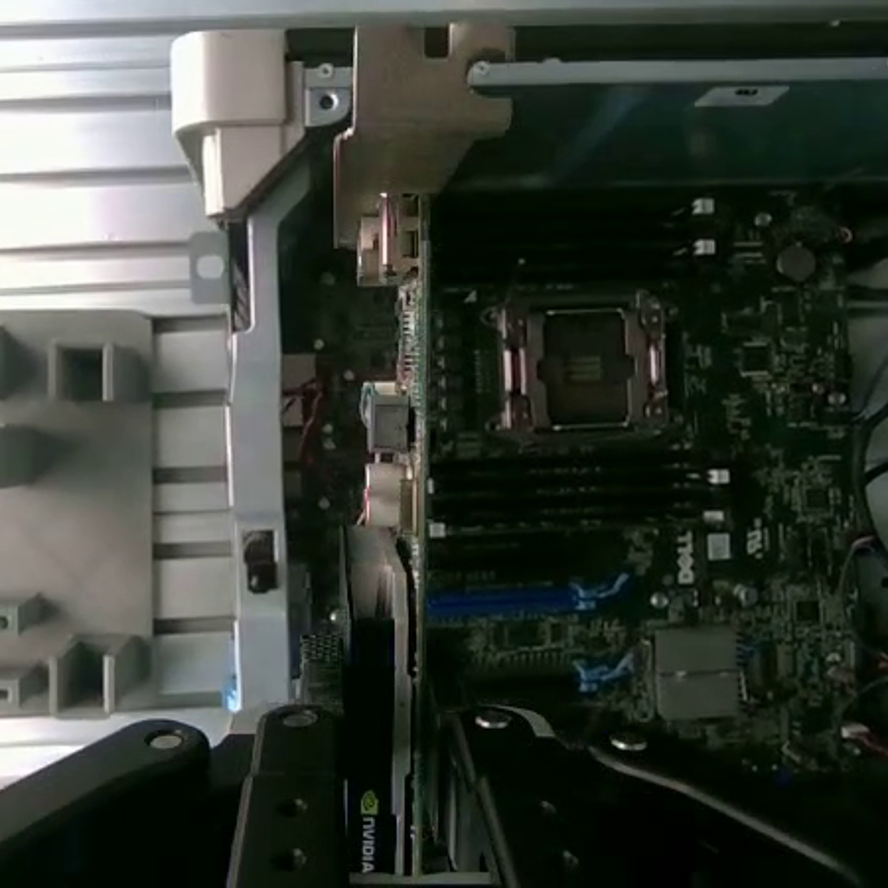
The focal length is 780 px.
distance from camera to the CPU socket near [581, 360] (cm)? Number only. 39.5
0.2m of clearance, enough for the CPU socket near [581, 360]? Yes
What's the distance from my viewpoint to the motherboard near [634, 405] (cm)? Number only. 39.3
